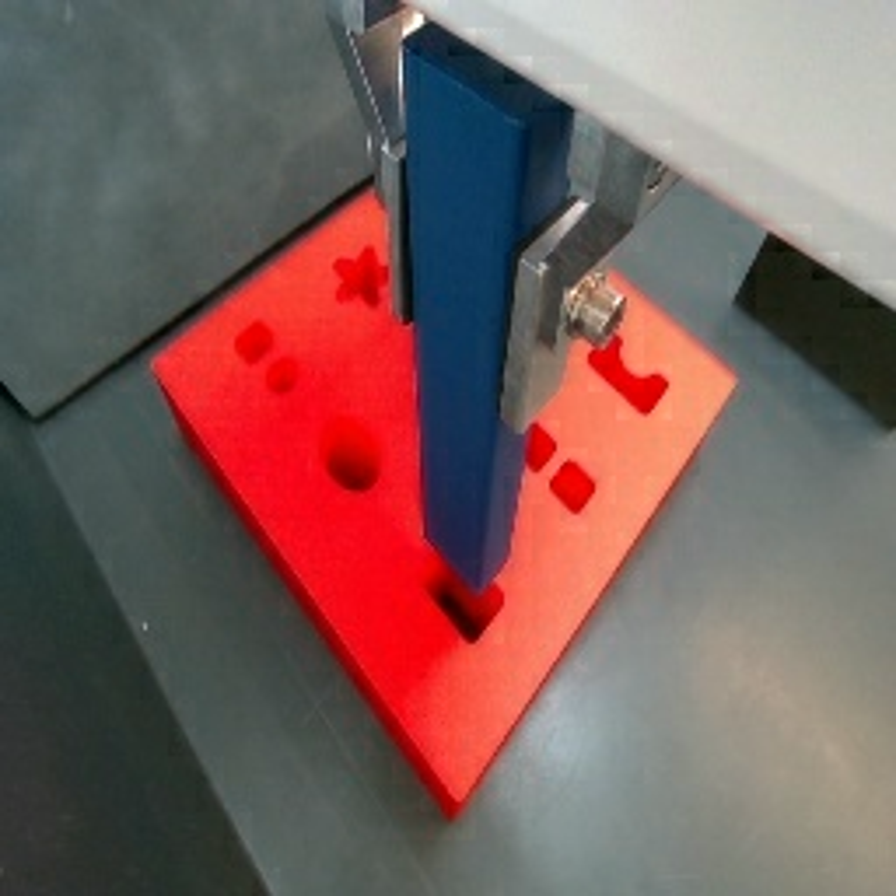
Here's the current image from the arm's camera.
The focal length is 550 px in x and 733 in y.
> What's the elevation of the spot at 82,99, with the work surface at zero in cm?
8.6 centimeters.
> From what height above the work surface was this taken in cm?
27.8 centimeters.
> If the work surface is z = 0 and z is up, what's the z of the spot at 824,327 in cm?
2.4 centimeters.
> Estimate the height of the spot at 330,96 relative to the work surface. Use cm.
4.7 centimeters.
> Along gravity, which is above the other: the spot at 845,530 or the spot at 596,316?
The spot at 596,316.
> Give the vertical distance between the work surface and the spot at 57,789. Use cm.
7.9 centimeters.
